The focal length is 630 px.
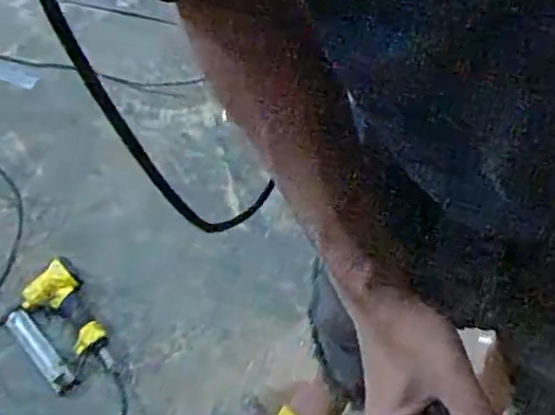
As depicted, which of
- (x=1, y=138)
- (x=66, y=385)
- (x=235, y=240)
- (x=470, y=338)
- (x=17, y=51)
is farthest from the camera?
(x=17, y=51)

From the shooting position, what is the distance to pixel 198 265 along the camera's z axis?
136.0cm

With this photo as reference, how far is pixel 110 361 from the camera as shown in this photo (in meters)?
1.25

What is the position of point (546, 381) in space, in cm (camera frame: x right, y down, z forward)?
(14.5, 9.4, 32.6)

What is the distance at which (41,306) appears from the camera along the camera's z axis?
1.30 m

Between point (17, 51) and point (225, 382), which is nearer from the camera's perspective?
point (225, 382)

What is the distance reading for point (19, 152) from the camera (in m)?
1.51

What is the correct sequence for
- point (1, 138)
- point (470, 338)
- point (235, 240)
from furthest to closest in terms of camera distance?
point (1, 138), point (235, 240), point (470, 338)

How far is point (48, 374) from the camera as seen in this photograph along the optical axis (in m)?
1.24

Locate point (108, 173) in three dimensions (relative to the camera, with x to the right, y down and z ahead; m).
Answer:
(-0.390, -0.077, 1.484)

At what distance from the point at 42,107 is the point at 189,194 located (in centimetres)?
41.6

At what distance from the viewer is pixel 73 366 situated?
4.105 ft

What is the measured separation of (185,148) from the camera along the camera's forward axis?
157.3 cm

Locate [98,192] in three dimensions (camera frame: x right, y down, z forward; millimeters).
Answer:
(-405, -32, 1460)

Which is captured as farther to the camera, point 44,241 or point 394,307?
point 44,241

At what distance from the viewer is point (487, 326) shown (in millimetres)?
352

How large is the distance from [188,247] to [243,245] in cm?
11.8

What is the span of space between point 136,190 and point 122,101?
28.8cm

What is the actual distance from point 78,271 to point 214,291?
28.4 centimetres

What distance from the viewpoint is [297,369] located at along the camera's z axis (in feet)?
4.06

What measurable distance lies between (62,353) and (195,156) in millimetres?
561

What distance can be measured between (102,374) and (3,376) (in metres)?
0.19
